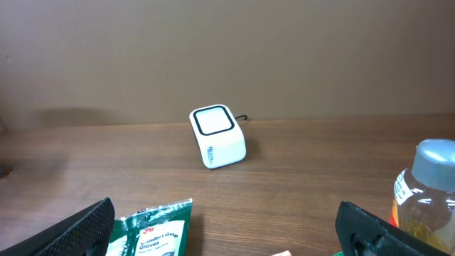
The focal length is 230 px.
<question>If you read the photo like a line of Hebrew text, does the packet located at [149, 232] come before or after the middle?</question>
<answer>After</answer>
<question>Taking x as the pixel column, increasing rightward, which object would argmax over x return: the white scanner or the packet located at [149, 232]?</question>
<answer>The white scanner</answer>
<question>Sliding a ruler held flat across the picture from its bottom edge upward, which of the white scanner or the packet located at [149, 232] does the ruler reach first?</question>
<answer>The packet</answer>
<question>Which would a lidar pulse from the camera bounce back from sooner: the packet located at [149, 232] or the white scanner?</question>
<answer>The packet</answer>
